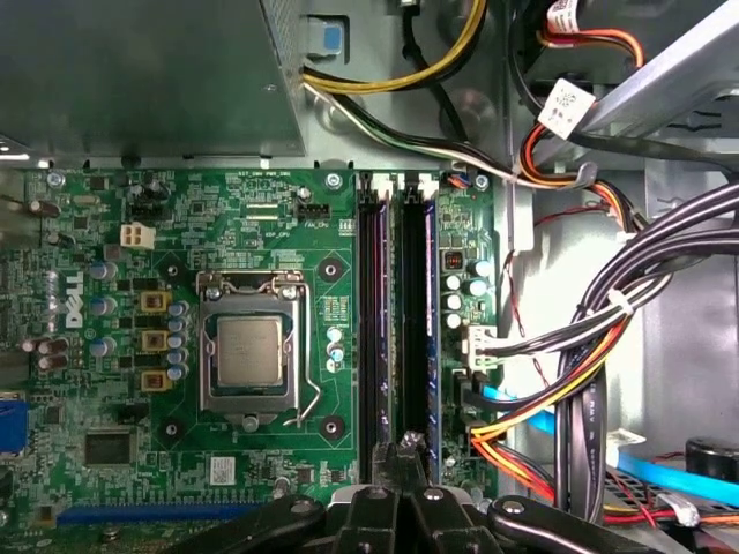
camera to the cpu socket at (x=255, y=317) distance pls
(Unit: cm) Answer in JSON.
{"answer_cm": 21.5}
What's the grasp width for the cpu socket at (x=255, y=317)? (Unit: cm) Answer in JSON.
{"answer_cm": 5.0}
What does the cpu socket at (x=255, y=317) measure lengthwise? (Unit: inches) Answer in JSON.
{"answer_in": 2.9}
